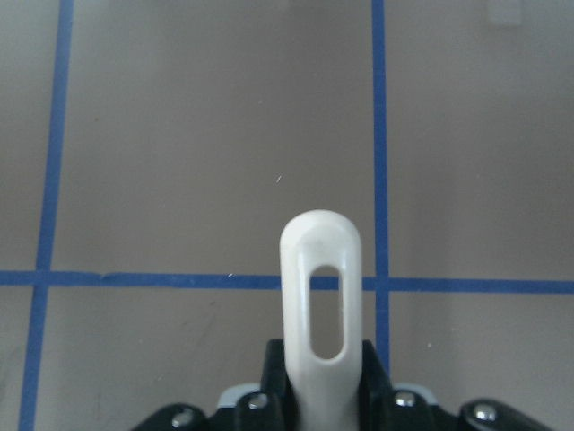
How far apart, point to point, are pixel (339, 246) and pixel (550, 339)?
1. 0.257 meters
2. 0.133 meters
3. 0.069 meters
1
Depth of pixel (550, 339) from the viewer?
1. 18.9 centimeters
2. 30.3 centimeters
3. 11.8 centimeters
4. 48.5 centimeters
2
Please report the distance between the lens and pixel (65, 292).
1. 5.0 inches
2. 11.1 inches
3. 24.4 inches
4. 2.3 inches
2
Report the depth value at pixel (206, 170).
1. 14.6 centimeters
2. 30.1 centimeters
2
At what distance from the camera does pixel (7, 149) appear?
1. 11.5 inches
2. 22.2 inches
1
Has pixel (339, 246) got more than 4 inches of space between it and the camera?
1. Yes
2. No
1
